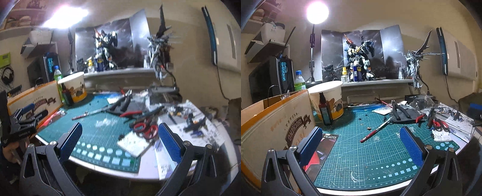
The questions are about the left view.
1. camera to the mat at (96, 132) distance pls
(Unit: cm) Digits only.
26.3
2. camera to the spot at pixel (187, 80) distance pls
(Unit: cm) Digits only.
54.2
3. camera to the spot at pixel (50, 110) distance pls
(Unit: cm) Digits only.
36.7
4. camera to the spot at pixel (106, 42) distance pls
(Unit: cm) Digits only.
46.5
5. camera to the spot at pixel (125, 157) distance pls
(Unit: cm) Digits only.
17.7
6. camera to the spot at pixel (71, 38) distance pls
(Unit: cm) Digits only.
56.9
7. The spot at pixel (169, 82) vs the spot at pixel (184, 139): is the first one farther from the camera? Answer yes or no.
Yes.
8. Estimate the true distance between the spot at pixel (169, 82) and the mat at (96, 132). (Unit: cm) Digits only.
51.5
